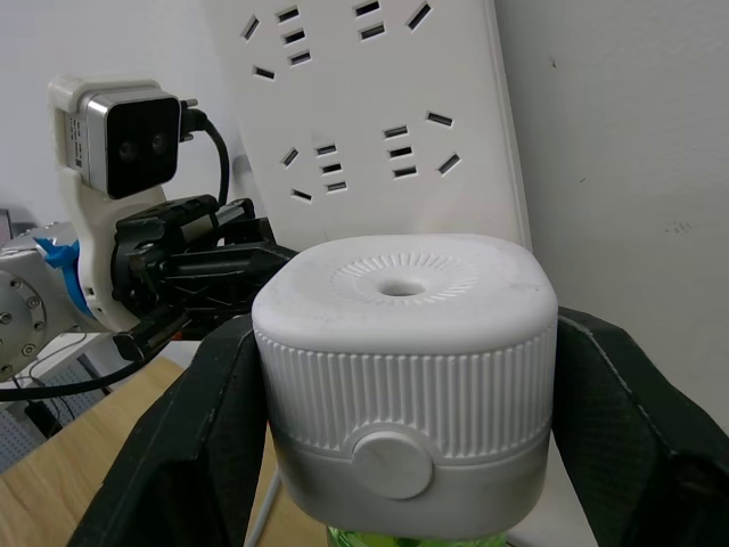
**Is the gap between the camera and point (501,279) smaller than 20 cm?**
yes

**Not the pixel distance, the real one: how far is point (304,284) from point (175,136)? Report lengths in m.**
Roughly 0.138 m.

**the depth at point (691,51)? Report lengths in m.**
Point (691,51) sits about 0.127 m away.

